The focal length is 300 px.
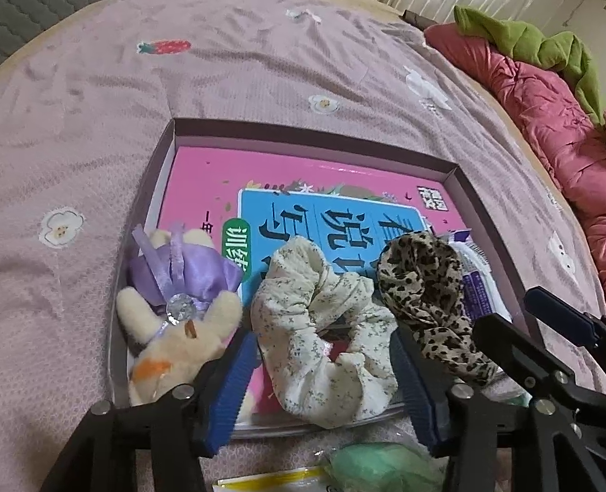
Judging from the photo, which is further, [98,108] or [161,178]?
[98,108]

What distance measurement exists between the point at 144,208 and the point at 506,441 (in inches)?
8.38

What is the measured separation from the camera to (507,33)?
0.58 metres

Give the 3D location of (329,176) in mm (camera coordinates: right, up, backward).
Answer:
(24, 63, -262)

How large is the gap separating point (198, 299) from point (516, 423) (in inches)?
5.50

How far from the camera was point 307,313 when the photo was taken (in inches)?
6.07

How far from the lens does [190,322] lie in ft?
0.40

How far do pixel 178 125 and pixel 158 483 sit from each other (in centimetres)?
24.5

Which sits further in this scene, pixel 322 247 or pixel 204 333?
pixel 322 247

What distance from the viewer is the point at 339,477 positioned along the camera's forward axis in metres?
0.12

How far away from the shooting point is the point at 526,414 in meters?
0.06

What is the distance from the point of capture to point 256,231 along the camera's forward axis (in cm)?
20.8

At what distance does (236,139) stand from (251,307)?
15.3 centimetres

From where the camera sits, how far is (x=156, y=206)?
0.19 meters

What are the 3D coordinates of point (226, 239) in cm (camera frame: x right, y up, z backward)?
(-5.2, 0.5, -19.7)

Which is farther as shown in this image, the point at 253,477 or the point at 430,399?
the point at 253,477

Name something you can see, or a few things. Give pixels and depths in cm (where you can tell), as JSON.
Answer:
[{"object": "cream floral scrunchie", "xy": [324, 330]}, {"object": "purple bow", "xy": [174, 306], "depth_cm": 13.0}, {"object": "leopard scrunchie", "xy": [430, 301], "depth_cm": 18.6}, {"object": "shallow purple box", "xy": [309, 135], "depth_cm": 25.5}]

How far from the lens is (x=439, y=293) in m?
0.18
